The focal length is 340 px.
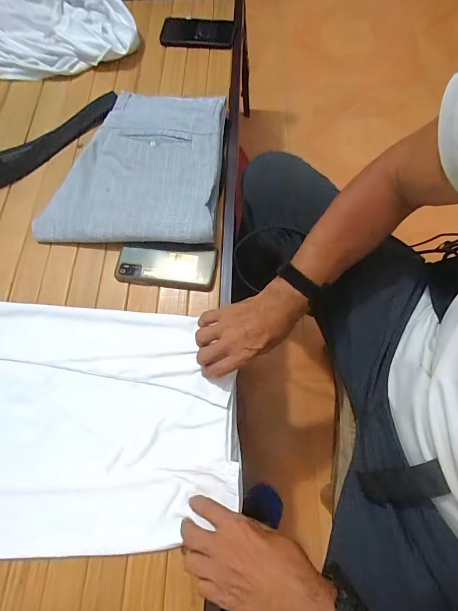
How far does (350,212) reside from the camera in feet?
1.21

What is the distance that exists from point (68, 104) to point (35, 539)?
2.523 ft

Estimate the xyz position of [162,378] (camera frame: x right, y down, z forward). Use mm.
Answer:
(-94, 103, 509)

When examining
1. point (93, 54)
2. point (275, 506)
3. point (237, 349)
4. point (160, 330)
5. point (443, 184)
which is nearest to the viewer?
point (443, 184)

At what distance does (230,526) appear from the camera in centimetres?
39.5

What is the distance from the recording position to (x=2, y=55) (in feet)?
2.37

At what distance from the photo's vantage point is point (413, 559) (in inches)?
15.49

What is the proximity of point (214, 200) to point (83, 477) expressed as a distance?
443 mm

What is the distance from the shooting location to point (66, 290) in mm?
607

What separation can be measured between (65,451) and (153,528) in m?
0.16

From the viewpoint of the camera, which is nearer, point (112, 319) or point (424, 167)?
point (424, 167)

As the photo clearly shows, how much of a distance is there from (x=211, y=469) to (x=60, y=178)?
55.7 centimetres

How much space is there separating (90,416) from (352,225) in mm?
437

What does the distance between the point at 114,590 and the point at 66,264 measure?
0.47 meters

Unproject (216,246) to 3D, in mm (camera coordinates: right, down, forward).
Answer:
(-20, -99, 563)

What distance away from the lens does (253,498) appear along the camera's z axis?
79.3 cm

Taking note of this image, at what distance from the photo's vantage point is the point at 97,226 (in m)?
0.56

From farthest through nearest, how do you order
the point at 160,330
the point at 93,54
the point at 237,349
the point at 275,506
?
1. the point at 275,506
2. the point at 93,54
3. the point at 160,330
4. the point at 237,349

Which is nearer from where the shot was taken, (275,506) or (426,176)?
(426,176)

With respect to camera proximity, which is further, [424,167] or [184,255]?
[184,255]

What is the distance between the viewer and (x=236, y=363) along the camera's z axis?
45.5 cm

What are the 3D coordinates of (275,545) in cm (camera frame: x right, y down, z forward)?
(5.1, 25.1, 38.1)

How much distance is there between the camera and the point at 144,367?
1.687ft
